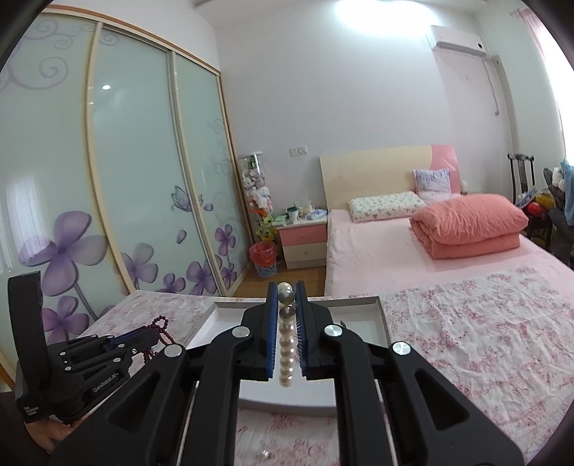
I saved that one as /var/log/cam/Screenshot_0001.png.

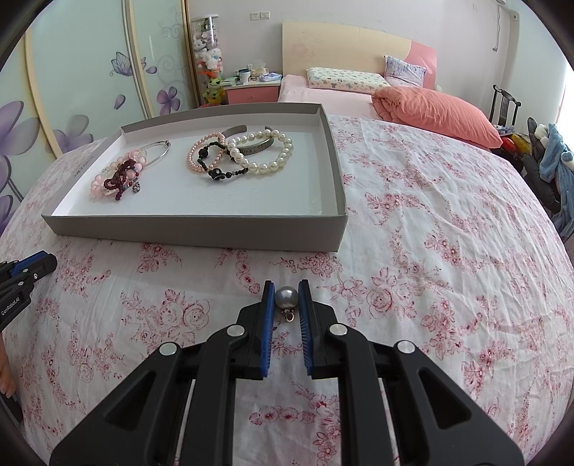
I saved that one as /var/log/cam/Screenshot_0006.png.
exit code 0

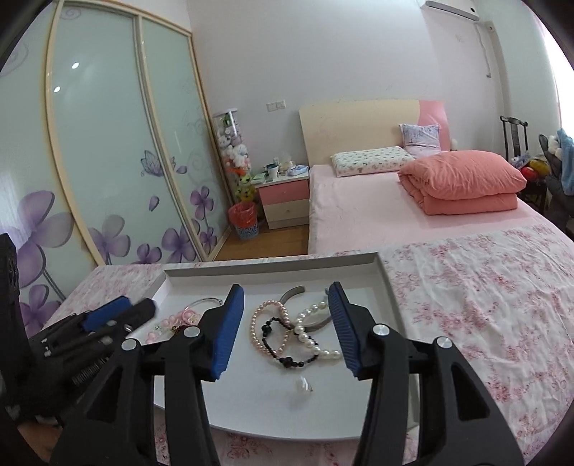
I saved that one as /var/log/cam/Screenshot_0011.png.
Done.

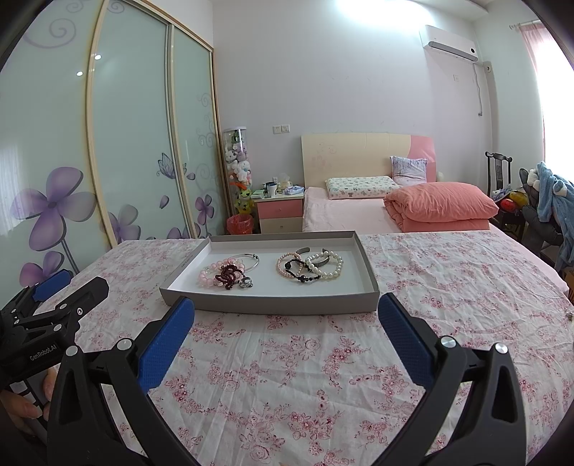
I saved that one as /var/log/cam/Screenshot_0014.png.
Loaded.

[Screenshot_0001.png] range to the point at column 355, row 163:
2.00 meters
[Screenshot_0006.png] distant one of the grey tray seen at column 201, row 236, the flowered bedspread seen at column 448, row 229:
the flowered bedspread
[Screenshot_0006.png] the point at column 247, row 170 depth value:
0.20 meters
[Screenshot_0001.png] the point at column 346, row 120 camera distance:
1.94 meters
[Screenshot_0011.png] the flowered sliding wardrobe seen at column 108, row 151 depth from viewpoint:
0.85 meters
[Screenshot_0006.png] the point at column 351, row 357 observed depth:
0.06 meters
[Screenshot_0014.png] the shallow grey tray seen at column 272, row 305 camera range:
0.28 meters
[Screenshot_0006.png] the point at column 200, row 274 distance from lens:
0.14 meters
